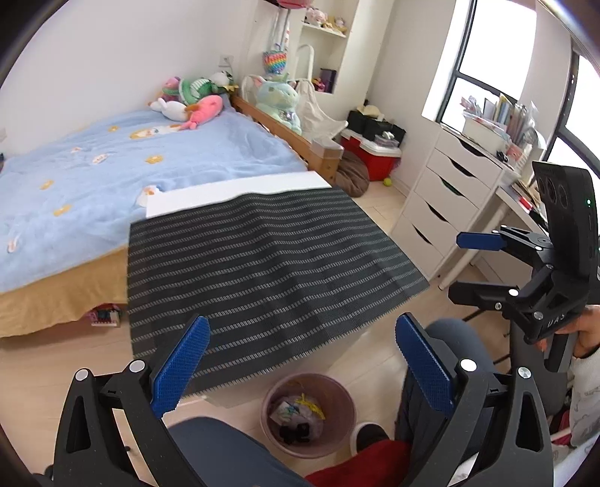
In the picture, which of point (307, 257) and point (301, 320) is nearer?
point (301, 320)

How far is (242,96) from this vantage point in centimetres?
107.7

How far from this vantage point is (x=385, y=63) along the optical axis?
51.28 inches

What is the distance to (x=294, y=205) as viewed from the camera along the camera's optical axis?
42.0 cm

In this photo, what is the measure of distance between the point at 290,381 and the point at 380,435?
12.29 inches

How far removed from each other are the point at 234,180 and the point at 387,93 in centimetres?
171.0

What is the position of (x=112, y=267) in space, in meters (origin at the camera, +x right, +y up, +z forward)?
(-0.463, -0.033, 0.420)

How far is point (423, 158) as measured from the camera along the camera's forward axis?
4.679 feet

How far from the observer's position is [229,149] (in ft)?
2.368

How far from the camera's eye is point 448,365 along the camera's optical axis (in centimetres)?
6.5

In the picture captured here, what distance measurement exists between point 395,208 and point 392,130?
61.1 cm

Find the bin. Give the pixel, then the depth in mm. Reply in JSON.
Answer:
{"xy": [308, 414], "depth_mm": 535}

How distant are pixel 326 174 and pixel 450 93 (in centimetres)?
161.8

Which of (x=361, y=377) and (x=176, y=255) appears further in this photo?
(x=361, y=377)

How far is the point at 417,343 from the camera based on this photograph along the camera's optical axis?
3.31 inches

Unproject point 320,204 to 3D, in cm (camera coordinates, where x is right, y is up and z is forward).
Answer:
(3.5, 9.5, 43.9)

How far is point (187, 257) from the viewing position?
29.4cm

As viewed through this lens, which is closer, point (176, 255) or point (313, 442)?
point (176, 255)
